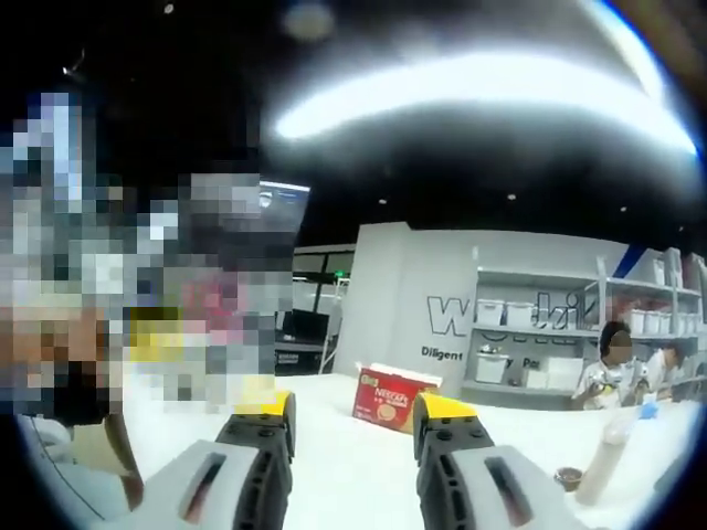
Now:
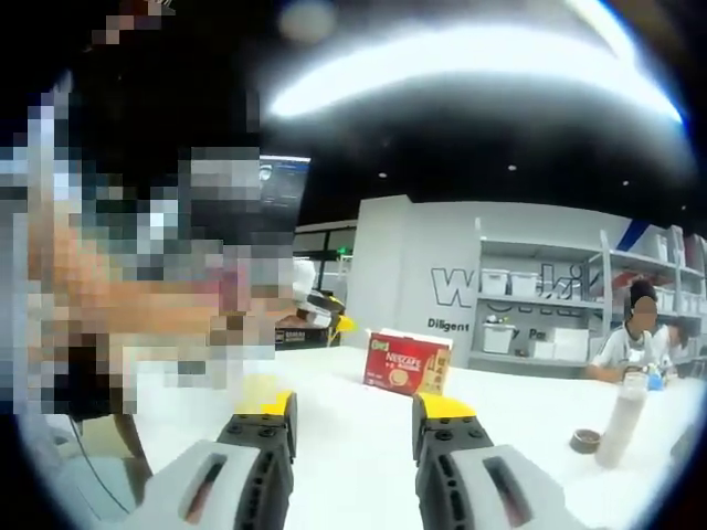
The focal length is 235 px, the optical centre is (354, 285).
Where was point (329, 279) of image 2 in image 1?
[326, 302]
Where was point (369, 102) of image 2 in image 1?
[373, 127]
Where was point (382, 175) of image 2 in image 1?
[382, 201]
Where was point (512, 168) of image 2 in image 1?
[511, 197]
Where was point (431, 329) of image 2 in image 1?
[424, 357]
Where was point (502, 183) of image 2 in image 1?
[501, 213]
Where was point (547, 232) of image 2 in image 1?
[544, 261]
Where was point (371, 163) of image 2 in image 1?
[372, 190]
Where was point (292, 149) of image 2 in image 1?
[292, 172]
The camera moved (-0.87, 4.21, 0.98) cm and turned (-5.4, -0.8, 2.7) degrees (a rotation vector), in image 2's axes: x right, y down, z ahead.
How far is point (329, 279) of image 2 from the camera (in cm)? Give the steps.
Same point in image 1: (326, 302)
Lens distortion: small
Corrected for the turn = (326, 302) rotated by (5.4, 0.8, -2.7) degrees = (330, 281)
Shift in y = 281 - 279 = 2 px, too small to triangulate
Estimated depth ≈ 422.5 cm
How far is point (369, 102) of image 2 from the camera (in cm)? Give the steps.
Same point in image 1: (373, 127)
Lens distortion: too large to triangulate
Estimated depth ≈ 162.0 cm
